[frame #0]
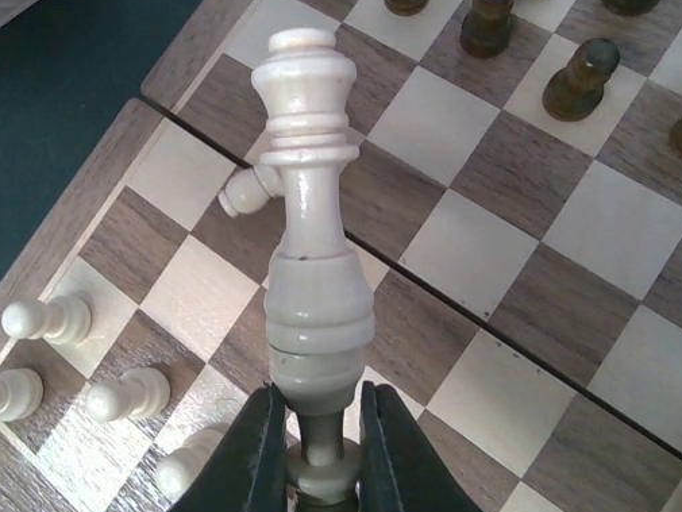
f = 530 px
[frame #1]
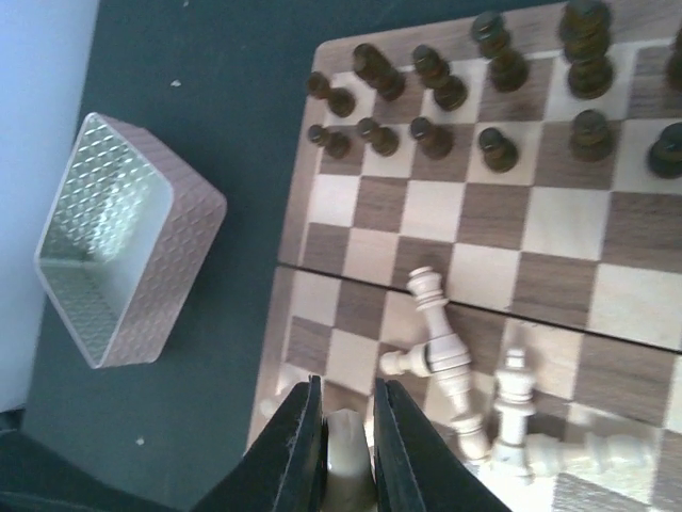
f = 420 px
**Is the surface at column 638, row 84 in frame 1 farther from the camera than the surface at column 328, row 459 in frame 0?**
yes

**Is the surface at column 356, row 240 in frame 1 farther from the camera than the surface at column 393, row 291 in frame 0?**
yes

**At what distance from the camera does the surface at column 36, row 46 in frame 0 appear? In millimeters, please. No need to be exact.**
224

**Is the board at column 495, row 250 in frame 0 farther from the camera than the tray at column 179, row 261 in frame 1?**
no

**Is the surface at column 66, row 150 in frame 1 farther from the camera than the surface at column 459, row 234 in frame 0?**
yes

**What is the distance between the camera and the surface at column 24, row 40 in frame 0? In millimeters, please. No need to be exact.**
226

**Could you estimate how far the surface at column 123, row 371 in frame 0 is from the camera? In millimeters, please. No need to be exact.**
170

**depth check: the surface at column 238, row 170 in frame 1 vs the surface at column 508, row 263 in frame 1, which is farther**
surface at column 238, row 170 in frame 1

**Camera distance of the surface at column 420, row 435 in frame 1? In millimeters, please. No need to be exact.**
65

